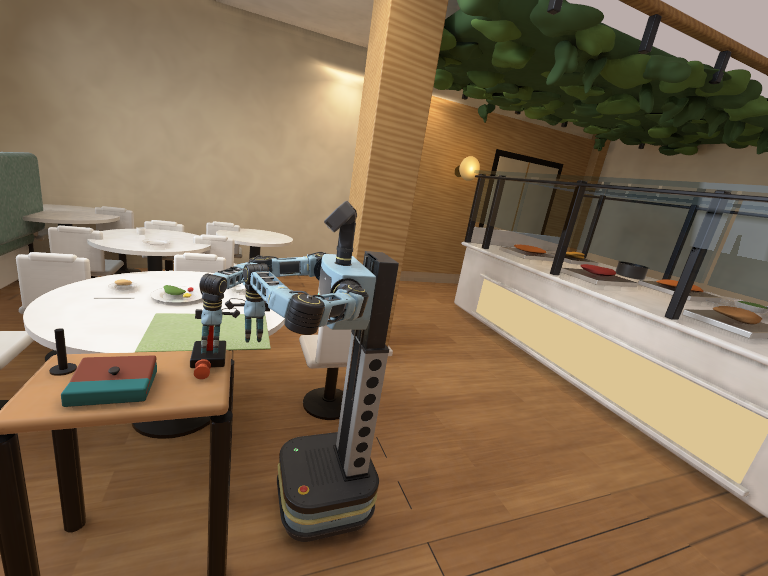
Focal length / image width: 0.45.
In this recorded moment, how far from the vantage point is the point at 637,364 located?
2.772 metres

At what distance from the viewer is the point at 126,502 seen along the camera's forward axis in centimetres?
164.4

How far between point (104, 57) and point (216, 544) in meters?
4.979

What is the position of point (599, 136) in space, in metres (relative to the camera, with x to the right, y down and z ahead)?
(3.087, -2.170, 5.152)

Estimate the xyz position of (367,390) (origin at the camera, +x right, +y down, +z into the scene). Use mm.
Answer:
(-70, 437, 1532)

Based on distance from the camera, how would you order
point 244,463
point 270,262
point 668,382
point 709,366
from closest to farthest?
point 270,262
point 244,463
point 709,366
point 668,382

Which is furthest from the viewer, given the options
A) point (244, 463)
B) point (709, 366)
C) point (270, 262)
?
point (709, 366)

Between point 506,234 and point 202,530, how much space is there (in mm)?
4688

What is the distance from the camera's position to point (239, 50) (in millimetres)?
4334

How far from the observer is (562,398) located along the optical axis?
3166 millimetres

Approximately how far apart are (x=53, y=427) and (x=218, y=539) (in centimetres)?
69.0

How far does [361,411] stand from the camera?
1557 millimetres

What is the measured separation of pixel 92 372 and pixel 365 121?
252.6cm

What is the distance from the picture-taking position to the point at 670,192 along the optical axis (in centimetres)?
256.8

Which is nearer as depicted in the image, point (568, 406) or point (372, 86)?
point (372, 86)

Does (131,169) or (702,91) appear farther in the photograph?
(131,169)

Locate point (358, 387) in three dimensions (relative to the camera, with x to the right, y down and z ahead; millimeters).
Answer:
(-109, 424, 1533)

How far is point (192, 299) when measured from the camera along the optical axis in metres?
2.071

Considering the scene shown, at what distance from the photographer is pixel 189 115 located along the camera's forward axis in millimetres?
4366

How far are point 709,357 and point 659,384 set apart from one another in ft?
1.254

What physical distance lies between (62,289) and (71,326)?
53.0 cm

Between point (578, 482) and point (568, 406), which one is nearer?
point (578, 482)

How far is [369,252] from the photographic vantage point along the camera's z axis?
1517 mm
